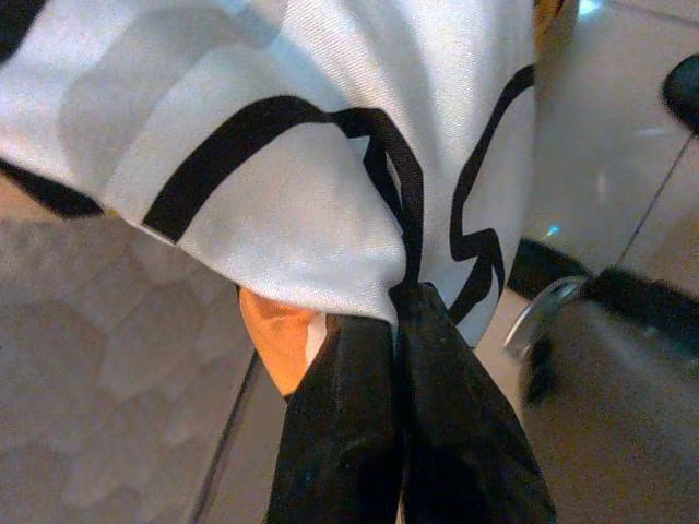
delta depth the point at (401, 167) vs the point at (279, 212)? Tell me briefly.
Answer: 2.0 cm more distance.
Say how far the point at (279, 212) is from the point at (309, 18). Tell me briefly.
Answer: ~3.8 cm
In terms of distance to the camera, which is greater: the point at (309, 18) or the point at (85, 294)? Tell me briefly.
Answer: That would be the point at (85, 294).
